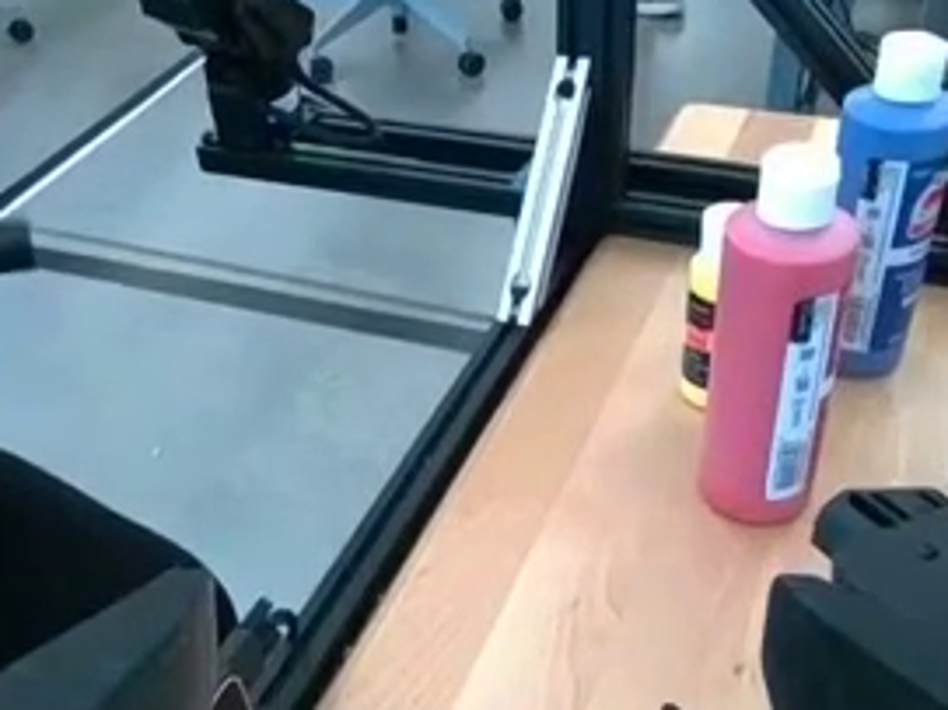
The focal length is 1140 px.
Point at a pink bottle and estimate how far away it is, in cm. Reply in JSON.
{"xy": [788, 246], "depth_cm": 41.2}
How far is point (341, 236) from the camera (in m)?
2.346
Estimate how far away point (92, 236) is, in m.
2.437
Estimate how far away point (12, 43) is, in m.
3.358
